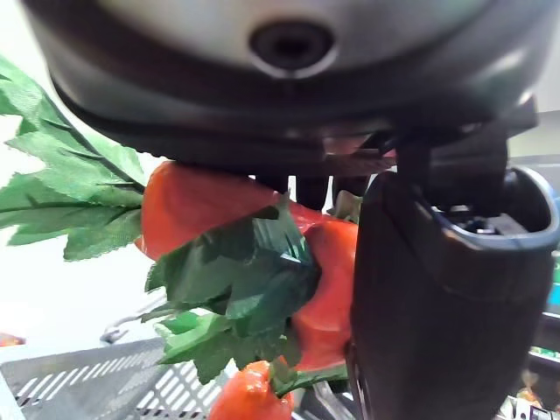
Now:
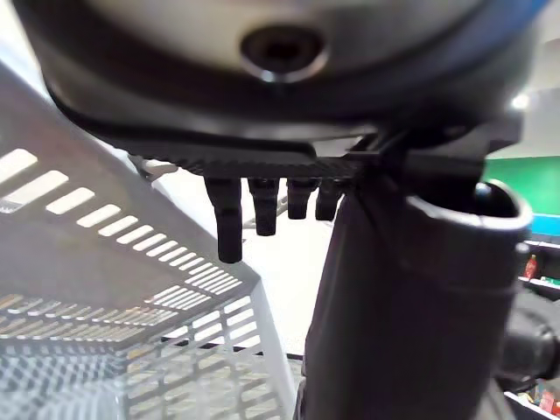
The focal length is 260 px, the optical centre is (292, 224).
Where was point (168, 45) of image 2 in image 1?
on the gripper
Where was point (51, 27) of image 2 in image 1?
on the gripper
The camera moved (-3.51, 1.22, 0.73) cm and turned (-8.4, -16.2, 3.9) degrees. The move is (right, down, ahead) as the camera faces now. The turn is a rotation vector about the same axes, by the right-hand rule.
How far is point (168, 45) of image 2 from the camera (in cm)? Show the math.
Match in image 1: it moves with the camera, so can't triangulate
Depth ≈ 4.0 cm
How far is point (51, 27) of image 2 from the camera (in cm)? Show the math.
Match in image 1: it moves with the camera, so can't triangulate
Depth ≈ 3.7 cm
